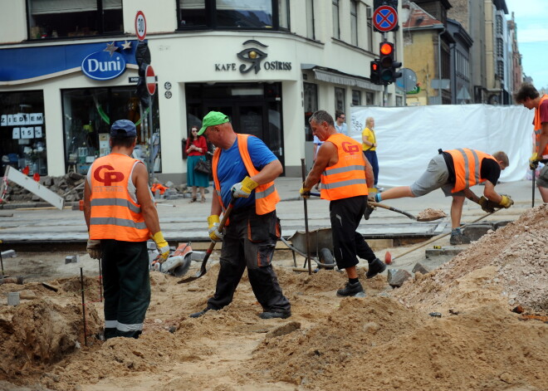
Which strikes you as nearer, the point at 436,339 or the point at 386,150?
the point at 436,339

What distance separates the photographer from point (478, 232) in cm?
1022

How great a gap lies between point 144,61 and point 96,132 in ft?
21.3

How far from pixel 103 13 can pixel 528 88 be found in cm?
1603

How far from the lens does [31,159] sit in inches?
964

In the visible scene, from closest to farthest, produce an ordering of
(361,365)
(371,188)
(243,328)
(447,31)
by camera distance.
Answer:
1. (361,365)
2. (243,328)
3. (371,188)
4. (447,31)

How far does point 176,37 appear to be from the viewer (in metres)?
23.6

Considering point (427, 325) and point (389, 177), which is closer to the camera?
point (427, 325)

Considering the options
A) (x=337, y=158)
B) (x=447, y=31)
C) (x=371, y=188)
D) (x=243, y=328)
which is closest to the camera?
(x=243, y=328)

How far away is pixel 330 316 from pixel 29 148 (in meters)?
20.3

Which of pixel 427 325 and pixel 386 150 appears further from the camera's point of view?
pixel 386 150

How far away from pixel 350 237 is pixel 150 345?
115 inches

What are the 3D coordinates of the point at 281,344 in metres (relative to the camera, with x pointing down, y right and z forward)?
(1.08, 0.05, 5.89)

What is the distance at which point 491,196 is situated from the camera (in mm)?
10438

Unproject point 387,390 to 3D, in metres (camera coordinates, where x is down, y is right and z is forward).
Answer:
(1.14, 0.66, 4.78)

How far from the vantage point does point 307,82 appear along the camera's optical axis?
2670 cm

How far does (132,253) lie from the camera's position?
20.5ft

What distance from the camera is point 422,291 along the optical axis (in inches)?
306

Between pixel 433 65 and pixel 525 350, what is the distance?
172ft

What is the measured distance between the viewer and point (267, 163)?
7.11 metres

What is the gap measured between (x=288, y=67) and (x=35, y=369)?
2009cm

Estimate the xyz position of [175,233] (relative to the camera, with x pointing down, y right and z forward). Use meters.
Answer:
(0.60, -1.56, 12.93)

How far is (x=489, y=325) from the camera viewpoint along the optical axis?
534 cm
